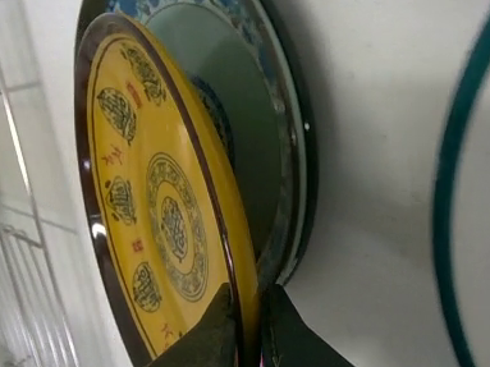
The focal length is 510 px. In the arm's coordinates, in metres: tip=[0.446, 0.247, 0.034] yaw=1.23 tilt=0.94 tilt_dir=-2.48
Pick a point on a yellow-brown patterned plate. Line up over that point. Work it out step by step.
Yellow-brown patterned plate: at (161, 193)
Spot straight below the gripper: (339, 254)
Gap right in the picture ≈ -0.065 m
Gap up in the picture ≈ 0.013 m
Picture right, in the arm's axes = (cos(yaw), sin(yaw)) = (cos(1.23), sin(1.23)) = (0.334, 0.942)
Picture up, in the arm's axes = (-sin(yaw), cos(yaw)) = (-0.942, 0.334)
Move = gap right × picture right + gap up × picture up = -0.065 × (0.334, 0.942) + 0.013 × (-0.942, 0.334) = (-0.034, -0.057) m
New position = tip + move = (0.446, 0.247) + (-0.034, -0.057) = (0.412, 0.190) m
Length of the move = √((-0.034)² + (-0.057)²) = 0.066 m
Lined up before the move (within 0.02 m)? 0.066 ≥ 0.02, so no
